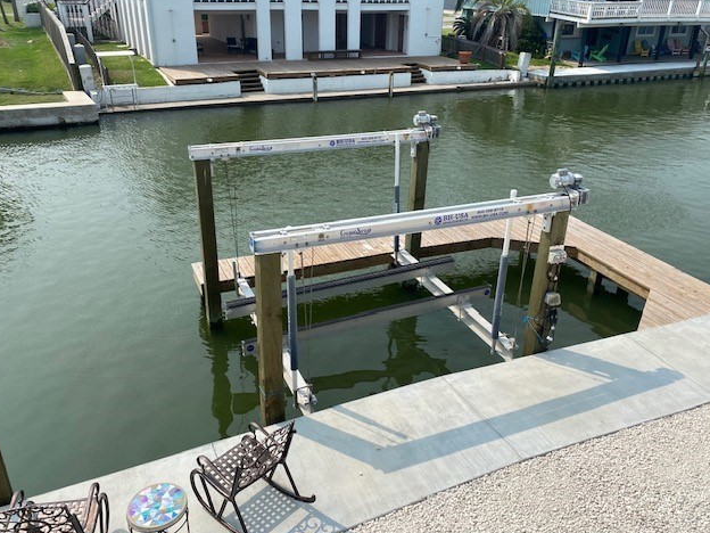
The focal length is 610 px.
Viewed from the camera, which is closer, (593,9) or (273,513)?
(273,513)

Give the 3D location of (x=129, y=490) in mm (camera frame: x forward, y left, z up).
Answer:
(6445, 2395, -2371)

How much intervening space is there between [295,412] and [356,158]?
1295cm

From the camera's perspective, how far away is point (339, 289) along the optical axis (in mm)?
11015

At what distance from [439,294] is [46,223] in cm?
1067

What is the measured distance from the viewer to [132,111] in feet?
83.6

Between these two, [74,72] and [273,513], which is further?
[74,72]

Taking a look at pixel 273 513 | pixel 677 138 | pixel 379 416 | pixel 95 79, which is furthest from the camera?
pixel 95 79

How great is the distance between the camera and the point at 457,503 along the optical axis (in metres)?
6.39

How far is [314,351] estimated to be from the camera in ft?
34.8

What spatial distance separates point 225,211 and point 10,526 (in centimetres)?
1143

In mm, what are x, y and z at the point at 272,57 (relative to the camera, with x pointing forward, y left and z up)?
(34460, 4670, 11820)

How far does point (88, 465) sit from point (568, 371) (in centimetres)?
670

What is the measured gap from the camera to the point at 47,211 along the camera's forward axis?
1641cm

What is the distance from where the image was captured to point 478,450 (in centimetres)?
710

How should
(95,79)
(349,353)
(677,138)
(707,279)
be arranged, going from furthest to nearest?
(95,79), (677,138), (707,279), (349,353)

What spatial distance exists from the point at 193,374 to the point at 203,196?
296 cm

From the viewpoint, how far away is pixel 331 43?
34.6 m

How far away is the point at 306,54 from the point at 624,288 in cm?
2744

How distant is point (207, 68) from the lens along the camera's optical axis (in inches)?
1232

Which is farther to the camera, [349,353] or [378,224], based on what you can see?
[349,353]

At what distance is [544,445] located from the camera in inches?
283

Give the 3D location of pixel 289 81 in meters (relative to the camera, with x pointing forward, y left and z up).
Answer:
(28.53, 3.07, 8.67)
